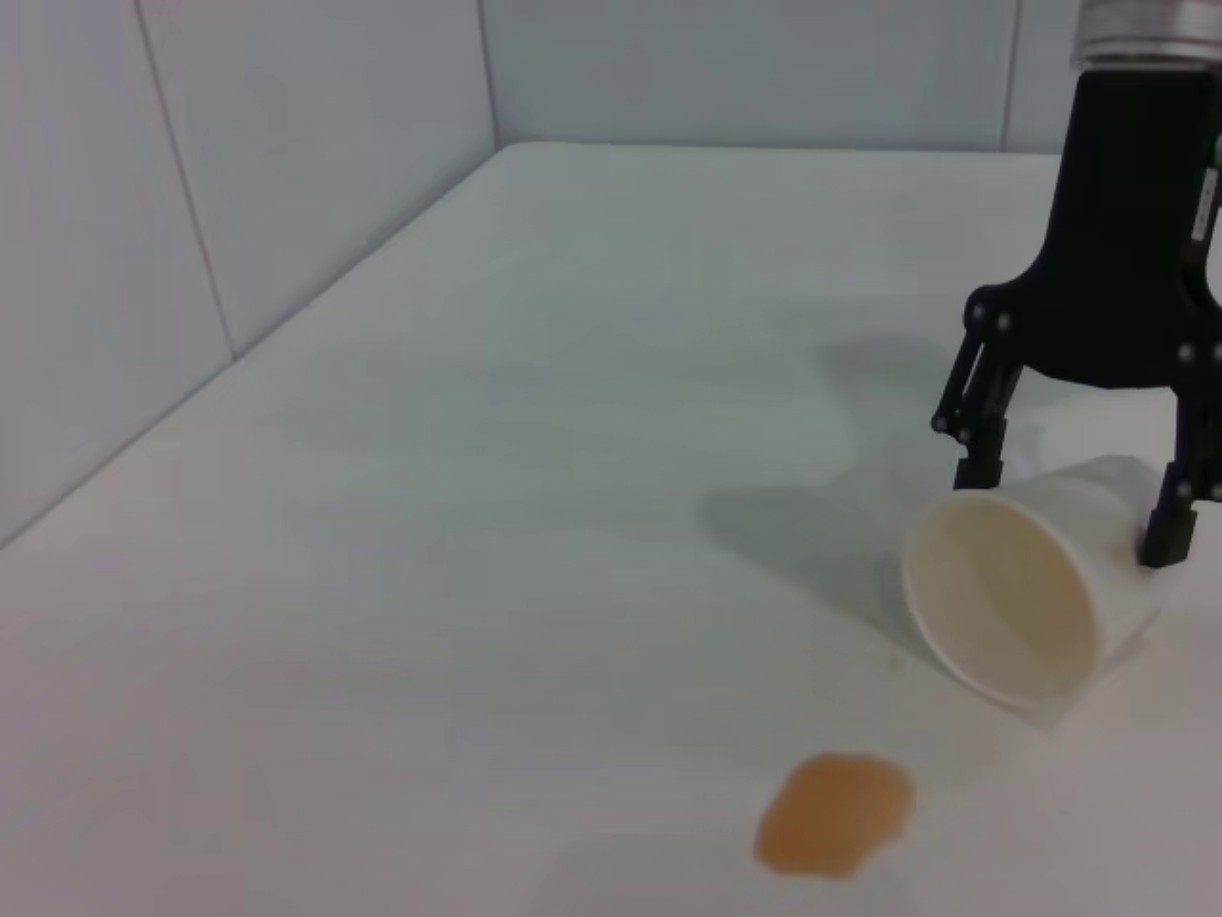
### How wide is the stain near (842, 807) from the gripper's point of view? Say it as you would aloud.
Four centimetres

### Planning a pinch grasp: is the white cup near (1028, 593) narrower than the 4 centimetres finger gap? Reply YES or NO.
NO

